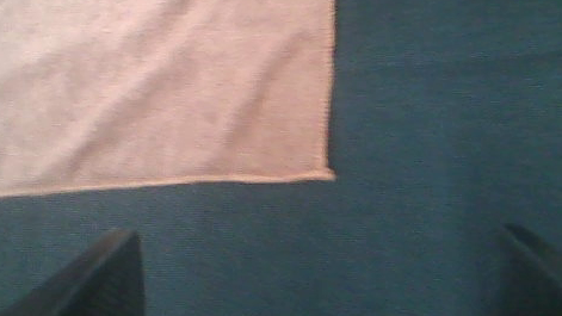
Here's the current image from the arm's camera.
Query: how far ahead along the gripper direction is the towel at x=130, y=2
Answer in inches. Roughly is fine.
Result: 13 in
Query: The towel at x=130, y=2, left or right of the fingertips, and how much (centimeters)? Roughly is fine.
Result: Left: 12 cm
